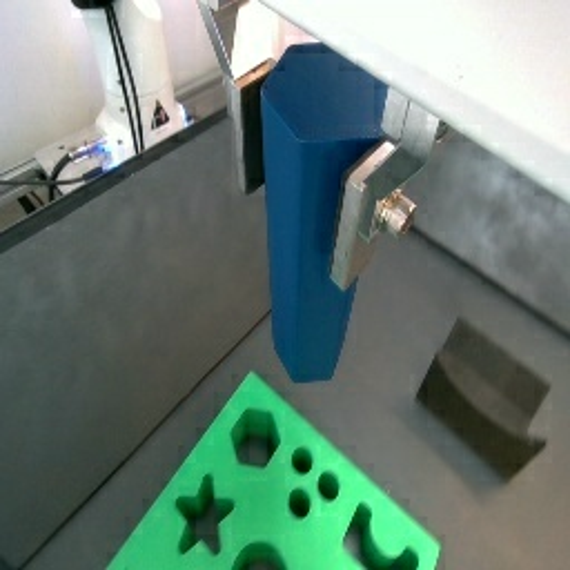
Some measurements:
(1) Quick one: depth of the spot at pixel (21,448)?
Solution: Estimated at 34.2 cm.
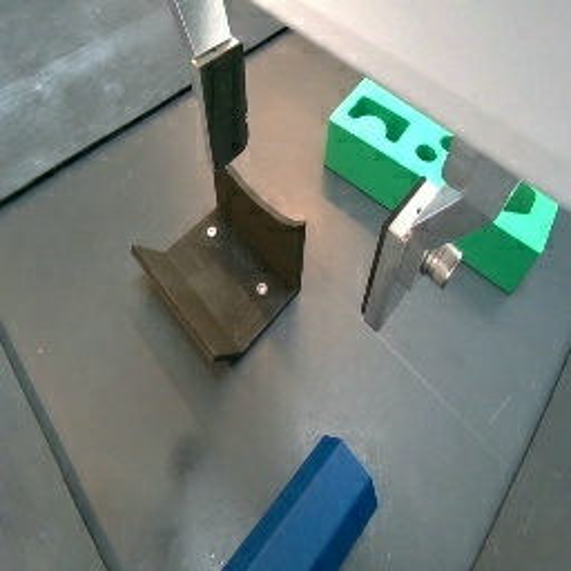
(2) Quick one: depth of the spot at pixel (534,531)?
Solution: Estimated at 23.1 cm.
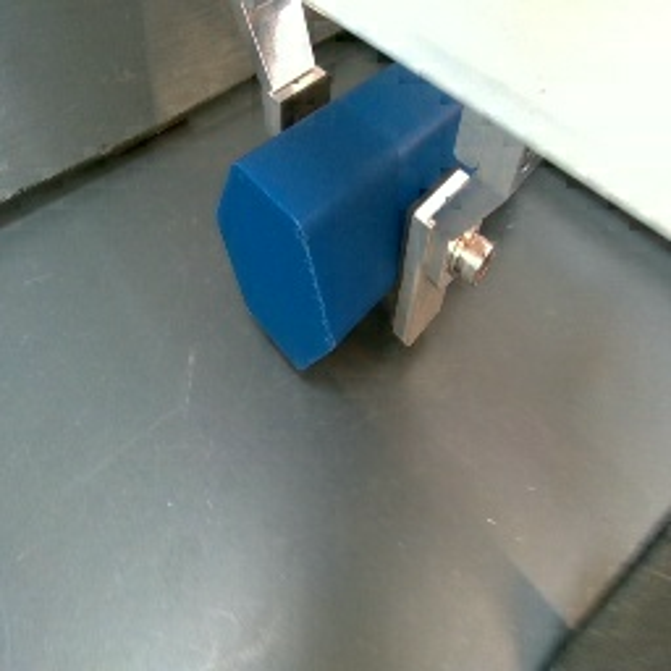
(3) Quick one: depth of the spot at pixel (609,525)?
Solution: Estimated at 11.9 cm.
